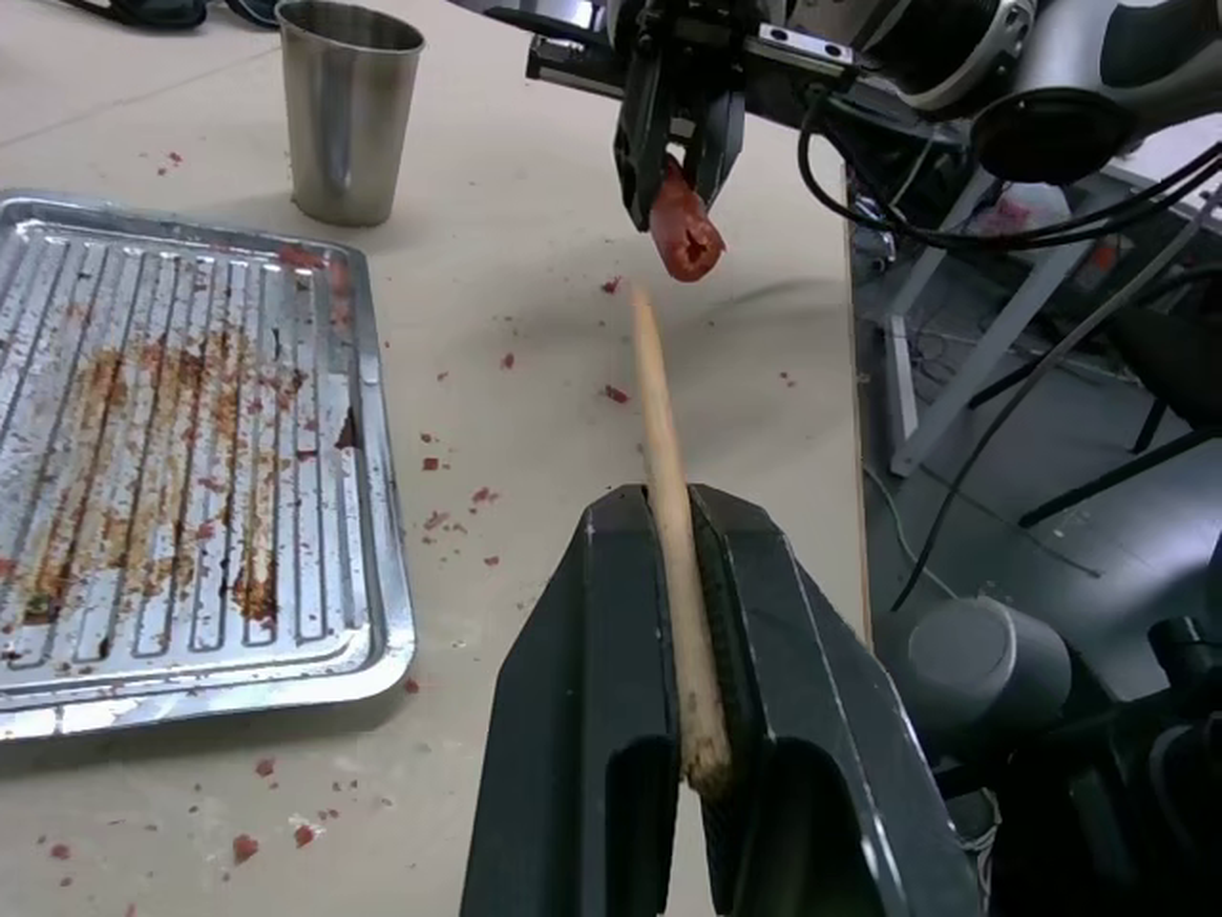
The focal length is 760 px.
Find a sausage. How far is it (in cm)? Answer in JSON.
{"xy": [690, 243], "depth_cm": 21.7}
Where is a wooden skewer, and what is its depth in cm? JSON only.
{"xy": [701, 721], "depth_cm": 6.6}
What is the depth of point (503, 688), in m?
0.07
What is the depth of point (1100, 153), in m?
0.34
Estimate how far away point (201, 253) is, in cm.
30.7
